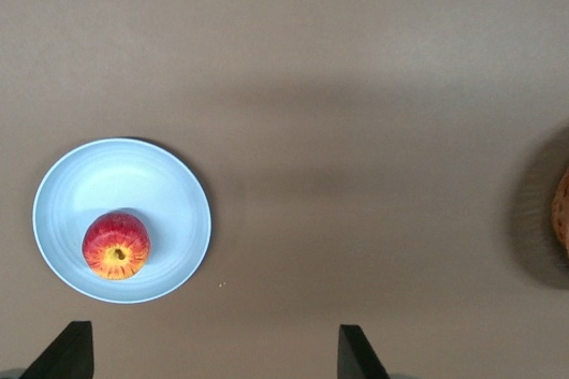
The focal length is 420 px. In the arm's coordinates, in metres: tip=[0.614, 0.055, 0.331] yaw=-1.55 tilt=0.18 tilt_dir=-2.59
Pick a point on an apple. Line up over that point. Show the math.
Apple: pixel (116, 245)
Going straight down, the gripper lands at: (207, 176)
Offset right in the image ≈ -0.098 m
Offset up in the image ≈ -0.056 m
Image right, in the arm's axes = (cos(yaw), sin(yaw)) = (cos(-1.55), sin(-1.55)) = (0.021, -1.000)
Image up, in the arm's axes = (-sin(yaw), cos(yaw)) = (1.000, 0.021)
Move = offset right × image right + offset up × image up = -0.098 × (0.021, -1.000) + (-0.056) × (1.000, 0.021) = (-0.058, 0.097) m
Target = tip + move = (0.614, 0.055) + (-0.058, 0.097) = (0.556, 0.152) m
Length of the move = √((-0.058)² + 0.097²) = 0.113 m
Lined up already (within 0.02 m)? 0.113 ≥ 0.02, so no
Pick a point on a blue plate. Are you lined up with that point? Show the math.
Blue plate: pixel (130, 175)
Going straight down, the gripper lands at: (207, 176)
Offset right in the image ≈ -0.088 m
Offset up in the image ≈ 0.007 m
Image right, in the arm's axes = (cos(yaw), sin(yaw)) = (cos(-1.55), sin(-1.55)) = (0.021, -1.000)
Image up, in the arm's axes = (-sin(yaw), cos(yaw)) = (1.000, 0.021)
Move = offset right × image right + offset up × image up = -0.088 × (0.021, -1.000) + 0.007 × (1.000, 0.021) = (0.005, 0.088) m
Target = tip + move = (0.614, 0.055) + (0.005, 0.088) = (0.619, 0.143) m
Length of the move = √(0.005² + 0.088²) = 0.088 m
Lined up (within 0.02 m)? 0.088 ≥ 0.02, so no
